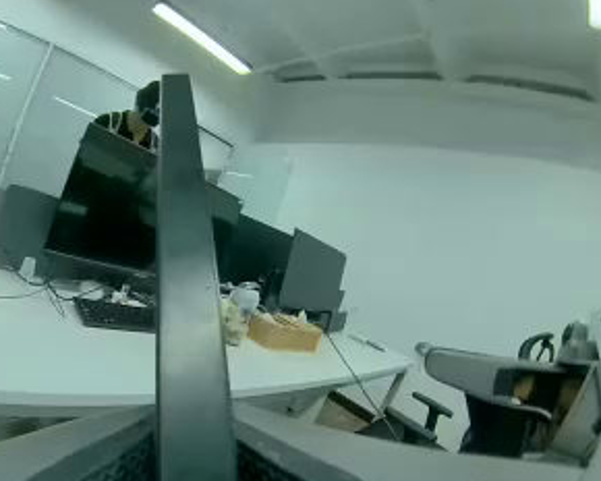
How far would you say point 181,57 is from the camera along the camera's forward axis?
293.9 centimetres

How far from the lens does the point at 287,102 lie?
3846mm

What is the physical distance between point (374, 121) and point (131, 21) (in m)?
2.620

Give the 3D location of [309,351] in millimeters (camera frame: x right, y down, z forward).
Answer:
(50, 417, 1188)

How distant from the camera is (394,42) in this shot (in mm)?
2830

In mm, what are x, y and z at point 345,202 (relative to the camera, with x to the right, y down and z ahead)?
(447, -378, 3261)

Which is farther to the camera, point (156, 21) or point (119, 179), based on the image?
point (156, 21)

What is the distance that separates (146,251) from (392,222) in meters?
2.676

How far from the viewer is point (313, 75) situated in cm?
373.9

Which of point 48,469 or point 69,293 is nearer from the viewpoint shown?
point 48,469

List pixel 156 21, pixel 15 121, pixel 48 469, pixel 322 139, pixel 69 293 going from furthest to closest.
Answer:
pixel 322 139
pixel 156 21
pixel 15 121
pixel 69 293
pixel 48 469

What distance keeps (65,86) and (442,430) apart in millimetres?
4226

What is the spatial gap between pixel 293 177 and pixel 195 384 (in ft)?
11.694

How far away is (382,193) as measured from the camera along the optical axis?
313.7cm

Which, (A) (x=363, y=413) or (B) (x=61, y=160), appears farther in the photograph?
(A) (x=363, y=413)

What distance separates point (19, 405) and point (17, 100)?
2.755 meters

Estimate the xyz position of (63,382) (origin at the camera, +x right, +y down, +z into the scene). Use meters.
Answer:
(-0.329, 0.215, 0.336)

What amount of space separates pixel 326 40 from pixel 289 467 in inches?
145.38

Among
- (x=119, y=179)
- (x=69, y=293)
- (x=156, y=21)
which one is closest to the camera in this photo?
(x=119, y=179)

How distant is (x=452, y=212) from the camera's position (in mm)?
2845

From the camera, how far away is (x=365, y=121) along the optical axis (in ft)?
11.075

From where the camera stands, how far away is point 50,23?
1756 millimetres

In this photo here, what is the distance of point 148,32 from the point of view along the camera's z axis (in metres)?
2.542
